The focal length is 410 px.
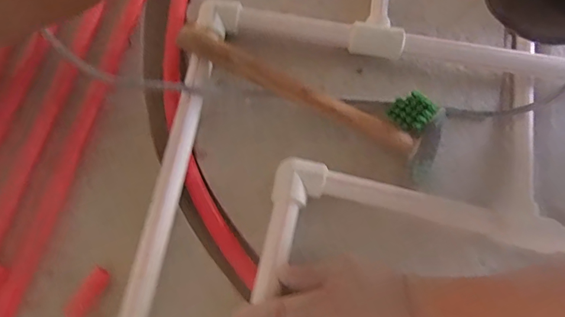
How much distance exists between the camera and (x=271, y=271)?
15.51 inches

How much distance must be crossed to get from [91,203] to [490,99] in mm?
462

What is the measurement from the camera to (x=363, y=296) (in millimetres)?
359

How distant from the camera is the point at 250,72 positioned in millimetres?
451

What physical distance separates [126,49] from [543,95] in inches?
19.03

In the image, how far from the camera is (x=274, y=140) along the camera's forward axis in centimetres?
48.5

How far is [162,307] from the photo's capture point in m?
0.390

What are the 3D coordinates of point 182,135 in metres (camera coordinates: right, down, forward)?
(-0.108, -0.024, 0.441)

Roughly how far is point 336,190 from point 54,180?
303 mm

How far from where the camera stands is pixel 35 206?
0.426 metres

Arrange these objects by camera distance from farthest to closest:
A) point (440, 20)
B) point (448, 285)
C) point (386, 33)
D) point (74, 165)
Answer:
point (440, 20), point (386, 33), point (74, 165), point (448, 285)

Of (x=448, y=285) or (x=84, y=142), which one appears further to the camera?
(x=84, y=142)

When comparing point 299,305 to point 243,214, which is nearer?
point 299,305

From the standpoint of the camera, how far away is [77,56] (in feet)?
1.523

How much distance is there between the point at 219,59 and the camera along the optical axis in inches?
18.02

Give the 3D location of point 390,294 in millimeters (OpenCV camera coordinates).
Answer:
(93, 118, 360)

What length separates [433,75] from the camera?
0.505 metres

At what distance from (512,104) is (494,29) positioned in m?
0.128

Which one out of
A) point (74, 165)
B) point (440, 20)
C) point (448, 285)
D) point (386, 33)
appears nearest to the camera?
point (448, 285)

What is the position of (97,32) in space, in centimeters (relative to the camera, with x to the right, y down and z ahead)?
(-21.3, -14.5, 47.0)

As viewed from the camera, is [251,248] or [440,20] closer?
[251,248]

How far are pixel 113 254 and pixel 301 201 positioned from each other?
0.666ft

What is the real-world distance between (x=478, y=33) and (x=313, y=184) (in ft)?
1.047
